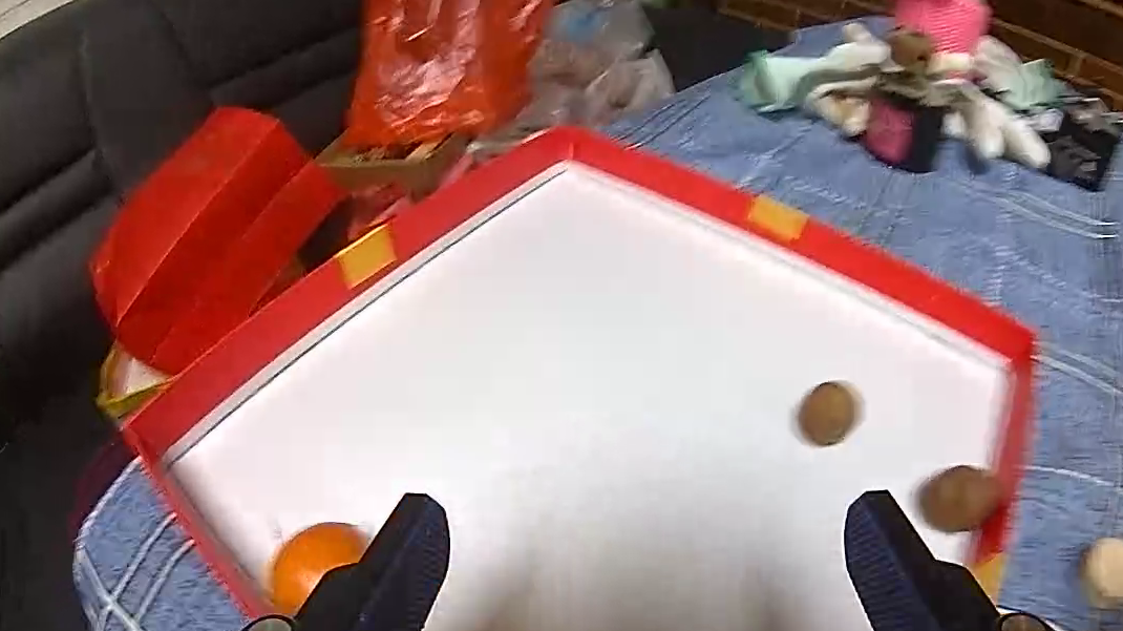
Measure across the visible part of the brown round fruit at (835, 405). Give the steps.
Real size ≈ 2.4 cm
Edge pixels: (804, 437), (852, 389)
Apparent size = sqrt((852 - 804)^2 + (437 - 389)^2) = 68 px
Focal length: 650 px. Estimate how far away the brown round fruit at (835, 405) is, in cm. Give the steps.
Distance = focal length * real size / apparent size = 650 * 2.4 / 68 = 22.9 cm
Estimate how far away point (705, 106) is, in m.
0.436
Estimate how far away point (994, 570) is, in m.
0.170
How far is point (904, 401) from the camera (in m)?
0.249
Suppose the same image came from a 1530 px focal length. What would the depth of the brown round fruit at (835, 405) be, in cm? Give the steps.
Distance = focal length * real size / apparent size = 1530 * 2.4 / 68 = 54.0 cm
